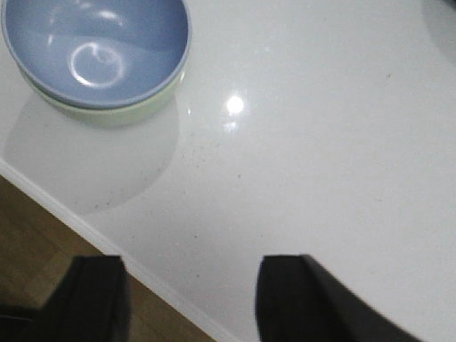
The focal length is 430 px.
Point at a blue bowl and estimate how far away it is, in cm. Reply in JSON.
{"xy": [99, 36], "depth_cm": 38.0}
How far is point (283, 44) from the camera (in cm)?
39.7
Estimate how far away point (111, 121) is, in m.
0.33
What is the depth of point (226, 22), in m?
0.41
